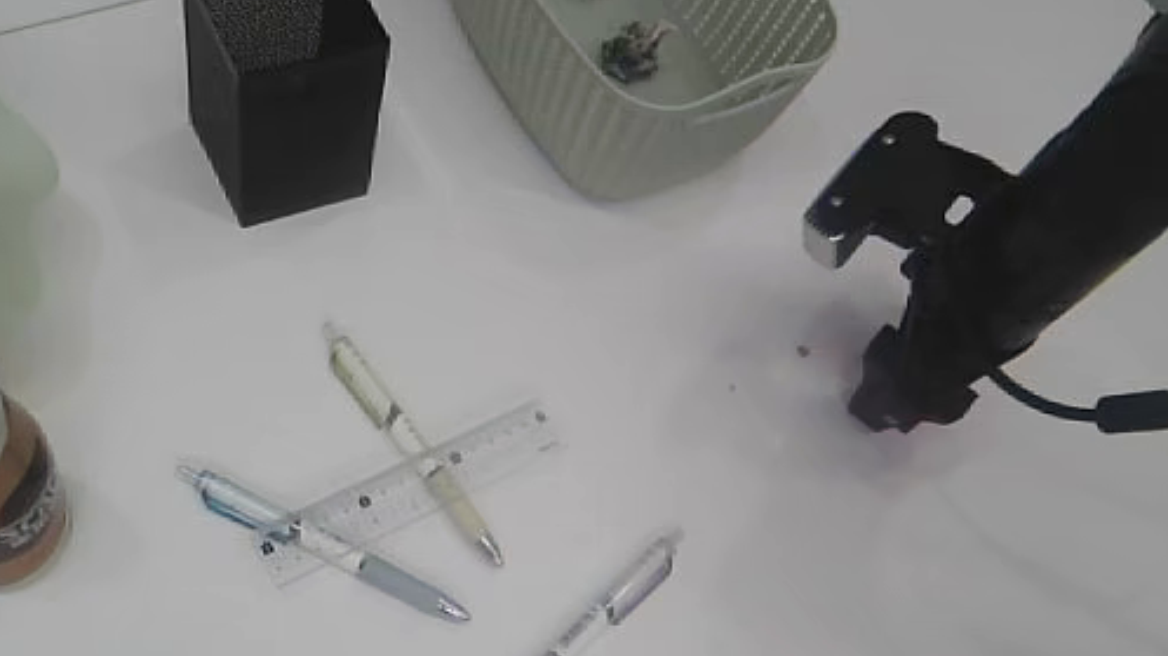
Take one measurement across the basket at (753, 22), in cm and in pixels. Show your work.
Actual span: about 16.7 cm
Edges: (494, 81), (807, 81)
Span in pixels = 807 - 494 = 313 px
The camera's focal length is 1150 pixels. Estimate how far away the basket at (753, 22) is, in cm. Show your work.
Depth = focal length * actual span / span in pixels = 1150 * 16.7 / 313 = 61.4 cm
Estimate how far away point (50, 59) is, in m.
0.608
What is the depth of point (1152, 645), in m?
0.596
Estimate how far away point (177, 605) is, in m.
0.508
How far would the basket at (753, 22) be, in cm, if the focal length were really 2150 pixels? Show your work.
Depth = focal length * actual span / span in pixels = 2150 * 16.7 / 313 = 114.7 cm
